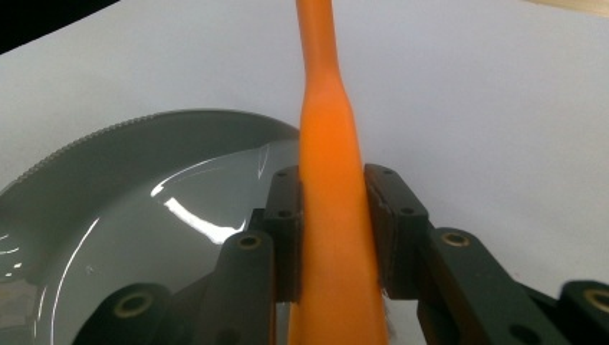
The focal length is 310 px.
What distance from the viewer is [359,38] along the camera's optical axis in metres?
0.27

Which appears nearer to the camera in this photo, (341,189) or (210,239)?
(341,189)

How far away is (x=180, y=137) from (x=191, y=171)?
0.070 feet

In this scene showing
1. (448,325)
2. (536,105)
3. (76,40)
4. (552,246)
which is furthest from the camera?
(76,40)

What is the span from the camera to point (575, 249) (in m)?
0.15

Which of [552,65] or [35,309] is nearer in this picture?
[35,309]

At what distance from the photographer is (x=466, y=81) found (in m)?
0.23

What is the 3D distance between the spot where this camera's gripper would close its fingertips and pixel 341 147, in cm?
1.7

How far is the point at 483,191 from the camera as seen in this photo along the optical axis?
17.0 centimetres

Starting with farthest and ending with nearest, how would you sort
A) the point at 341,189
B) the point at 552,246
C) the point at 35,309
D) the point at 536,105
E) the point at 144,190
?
the point at 536,105
the point at 144,190
the point at 552,246
the point at 35,309
the point at 341,189

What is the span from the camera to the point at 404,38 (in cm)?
26.6

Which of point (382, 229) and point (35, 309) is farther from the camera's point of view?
point (35, 309)

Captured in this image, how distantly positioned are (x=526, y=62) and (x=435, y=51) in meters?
0.07

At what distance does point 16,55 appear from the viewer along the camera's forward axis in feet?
1.01

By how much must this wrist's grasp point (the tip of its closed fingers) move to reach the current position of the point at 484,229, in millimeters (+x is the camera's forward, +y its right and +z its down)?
(45, 83, 23)

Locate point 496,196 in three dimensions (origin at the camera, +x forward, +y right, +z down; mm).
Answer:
(168, 104, 13)

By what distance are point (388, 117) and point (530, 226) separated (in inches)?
4.03

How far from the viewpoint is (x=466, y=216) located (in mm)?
163

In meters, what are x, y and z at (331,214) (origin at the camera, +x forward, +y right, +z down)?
(0.090, 0.008, 0.012)

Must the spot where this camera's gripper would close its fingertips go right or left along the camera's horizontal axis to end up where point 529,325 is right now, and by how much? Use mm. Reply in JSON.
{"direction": "right", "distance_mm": 25}

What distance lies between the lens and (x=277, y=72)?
0.829 feet

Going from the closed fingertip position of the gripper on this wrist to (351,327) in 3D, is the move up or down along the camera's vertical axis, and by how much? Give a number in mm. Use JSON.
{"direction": "down", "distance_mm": 29}

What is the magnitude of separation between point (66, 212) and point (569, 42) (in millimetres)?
360

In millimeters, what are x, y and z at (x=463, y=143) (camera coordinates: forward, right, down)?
(192, 98, -18)

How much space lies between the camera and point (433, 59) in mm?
245

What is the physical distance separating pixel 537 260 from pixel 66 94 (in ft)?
1.14

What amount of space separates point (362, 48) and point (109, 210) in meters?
0.22
